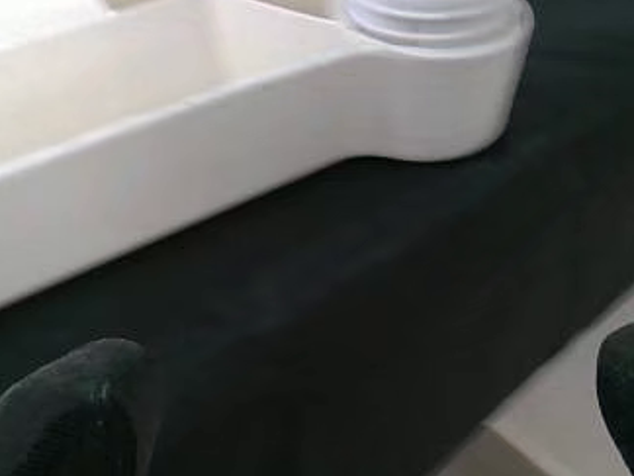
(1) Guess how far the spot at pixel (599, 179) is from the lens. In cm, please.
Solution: 27.4 cm.
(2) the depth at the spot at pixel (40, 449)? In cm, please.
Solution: 7.1 cm.
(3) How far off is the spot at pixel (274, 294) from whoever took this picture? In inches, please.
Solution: 8.3 in.
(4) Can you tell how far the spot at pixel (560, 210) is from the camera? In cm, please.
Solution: 26.2 cm.
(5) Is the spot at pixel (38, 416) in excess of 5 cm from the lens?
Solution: Yes.
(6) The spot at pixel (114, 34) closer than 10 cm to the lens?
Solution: No.
